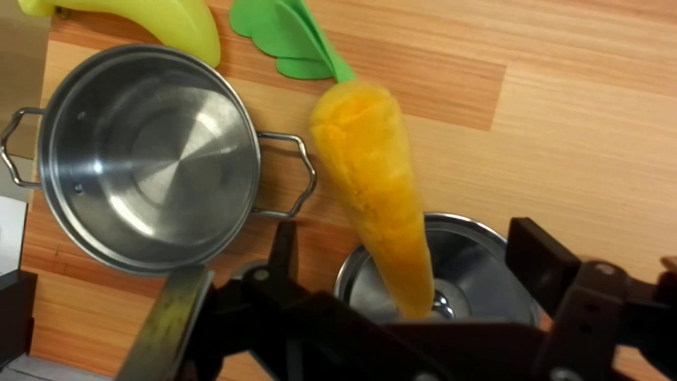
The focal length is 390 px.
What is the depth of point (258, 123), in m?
0.208
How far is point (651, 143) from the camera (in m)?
0.193
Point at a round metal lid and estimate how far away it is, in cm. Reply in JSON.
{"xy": [480, 292], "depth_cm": 20.3}
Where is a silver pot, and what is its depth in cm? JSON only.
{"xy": [149, 154], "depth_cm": 20.5}
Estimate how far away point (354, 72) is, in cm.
20.1
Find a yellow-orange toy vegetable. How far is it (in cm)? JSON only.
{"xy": [358, 130], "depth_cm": 16.0}
